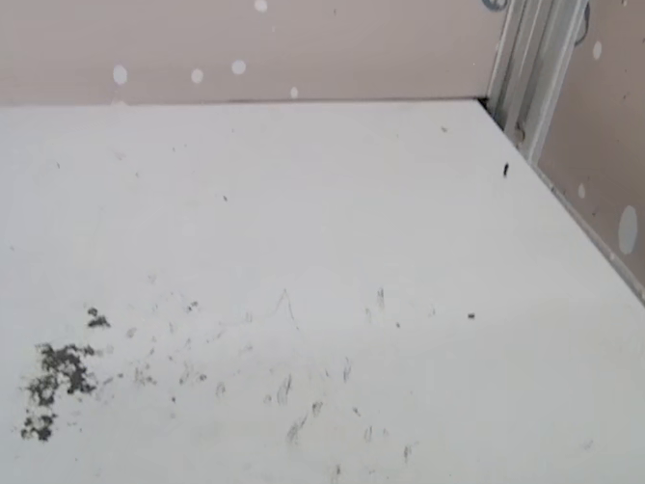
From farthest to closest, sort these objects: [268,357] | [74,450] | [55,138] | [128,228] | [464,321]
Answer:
[55,138], [128,228], [464,321], [268,357], [74,450]

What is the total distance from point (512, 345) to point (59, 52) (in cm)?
33.3

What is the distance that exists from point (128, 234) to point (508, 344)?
19.3 cm

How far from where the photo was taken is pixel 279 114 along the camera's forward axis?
445mm

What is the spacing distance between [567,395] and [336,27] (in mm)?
302

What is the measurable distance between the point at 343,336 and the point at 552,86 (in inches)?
11.97

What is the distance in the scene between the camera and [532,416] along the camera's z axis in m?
0.264

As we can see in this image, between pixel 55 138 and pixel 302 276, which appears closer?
pixel 302 276

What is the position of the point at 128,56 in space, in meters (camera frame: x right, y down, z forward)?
(-0.127, -0.111, 0.456)

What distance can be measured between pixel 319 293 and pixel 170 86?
225 millimetres

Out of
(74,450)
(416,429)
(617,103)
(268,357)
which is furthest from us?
(617,103)

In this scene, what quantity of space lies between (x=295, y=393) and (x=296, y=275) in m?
0.072

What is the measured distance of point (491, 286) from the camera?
0.328 m

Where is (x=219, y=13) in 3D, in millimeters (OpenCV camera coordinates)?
(-67, -137, 456)

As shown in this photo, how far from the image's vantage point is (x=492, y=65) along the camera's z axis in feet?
1.717

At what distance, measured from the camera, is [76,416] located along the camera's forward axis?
24.4 cm

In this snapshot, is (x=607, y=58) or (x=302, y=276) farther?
(x=607, y=58)

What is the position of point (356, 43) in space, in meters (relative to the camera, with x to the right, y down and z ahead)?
(0.025, -0.128, 0.488)

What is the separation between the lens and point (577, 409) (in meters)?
0.270

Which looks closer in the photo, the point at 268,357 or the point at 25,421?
the point at 25,421

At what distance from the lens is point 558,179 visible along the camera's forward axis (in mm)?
505

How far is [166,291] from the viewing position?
0.303m

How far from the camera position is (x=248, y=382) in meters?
0.265
